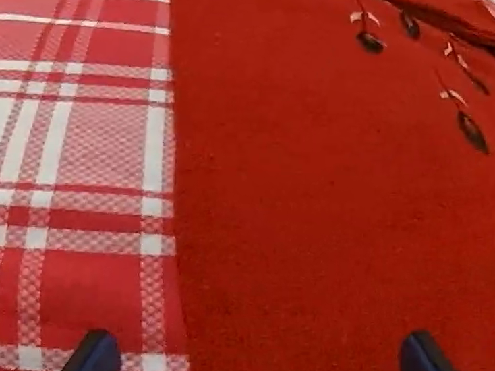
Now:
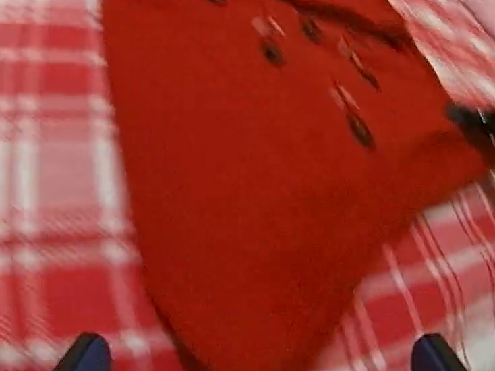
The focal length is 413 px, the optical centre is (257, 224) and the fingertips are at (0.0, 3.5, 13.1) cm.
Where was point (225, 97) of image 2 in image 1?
[310, 78]
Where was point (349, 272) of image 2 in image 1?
[456, 295]
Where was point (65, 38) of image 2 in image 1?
[127, 12]
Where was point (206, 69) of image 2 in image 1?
[288, 48]
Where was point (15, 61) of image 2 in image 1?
[66, 30]
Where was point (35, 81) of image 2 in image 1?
[85, 49]
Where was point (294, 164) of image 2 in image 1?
[391, 157]
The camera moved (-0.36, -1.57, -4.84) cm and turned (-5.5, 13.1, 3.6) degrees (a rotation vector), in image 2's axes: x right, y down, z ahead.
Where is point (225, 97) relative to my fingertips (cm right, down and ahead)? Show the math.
Match in image 1: (310, 78)
Lens distortion: small
With the camera's turn undone = (310, 78) rotated by (5.5, -13.1, -3.6) degrees = (204, 31)
Shift in y = 31 - 97 = -66 px
Pixels from centre = 31 - 224 = -193 px
Depth = (focal length · move down - pixels from centre · move ahead) / shift = (413 · (-1.57) - (-193) · (-4.84)) / (-66) = (-648.41 - 934.12) / (-66) = -1582.53 / (-66) = 24.0 cm
Right of the camera ≈ -1.9 cm
Down from the camera ≈ -7.6 cm
From the fingertips = (right, down, depth) - fingertips = (-1.9, -7.6, 24.0) - (0.0, 3.5, 13.1) = (-1.9, -11.1, 10.9) cm
Between the fingers? no
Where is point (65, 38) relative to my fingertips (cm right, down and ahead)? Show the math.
Match in image 1: (127, 12)
Lens distortion: noticeable, but triangulation still works here
With the camera's turn undone = (127, 12) rotated by (5.5, -13.1, -3.6) degrees = (-17, -56)
Shift in y = -56 - 38 = -94 px
Pixels from centre = -56 - 224 = -280 px
Depth = (focal length · move down - pixels from centre · move ahead) / shift = (413 · (-1.57) - (-280) · (-4.84)) / (-94) = (-648.41 - 1355.2) / (-94) = -2003.61 / (-94) = 21.3 cm
Right of the camera ≈ -11.6 cm
Down from the camera ≈ -11.2 cm
From the fingertips = (right, down, depth) - fingertips = (-11.6, -11.2, 21.3) - (0.0, 3.5, 13.1) = (-11.6, -14.7, 8.2) cm
Between the fingers? no
